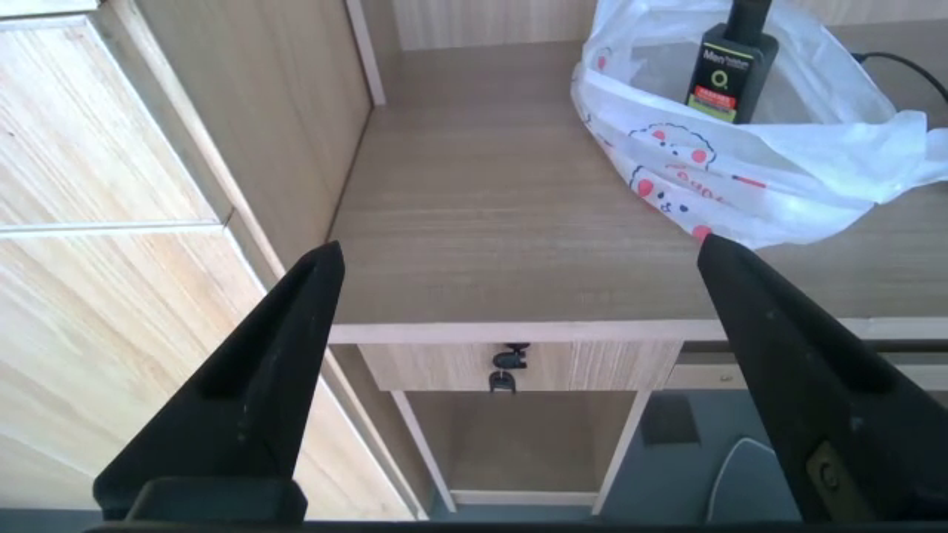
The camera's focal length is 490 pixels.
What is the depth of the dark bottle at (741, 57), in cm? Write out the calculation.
Real size ≈ 6.4 cm
Edges: (702, 43), (769, 68)
Size in pixels = √((769 − 702)² + (68 − 43)²) = 72 px
Depth = focal length × real size ÷ size in pixels = 490 × 6.4 ÷ 72 = 43.6 cm
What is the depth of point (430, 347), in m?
0.43
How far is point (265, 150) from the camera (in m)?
0.35
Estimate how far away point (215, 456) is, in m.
0.07
